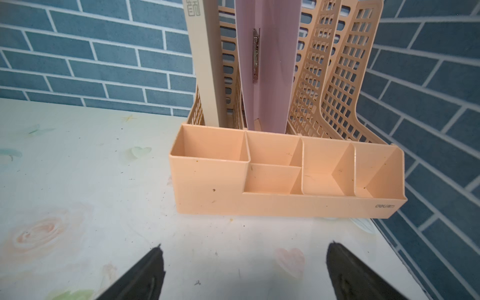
Tell me which way, left or right, the TCP should go for the peach file organizer located at x=286, y=202. Answer in a sentence.

Measured against the claw, the peach file organizer located at x=286, y=202 lies right.

Checking: how far is the peach file organizer located at x=286, y=202 from my camera right now? [millimetres] Answer in a sentence.

The camera sees the peach file organizer located at x=286, y=202 at a depth of 223 millimetres.

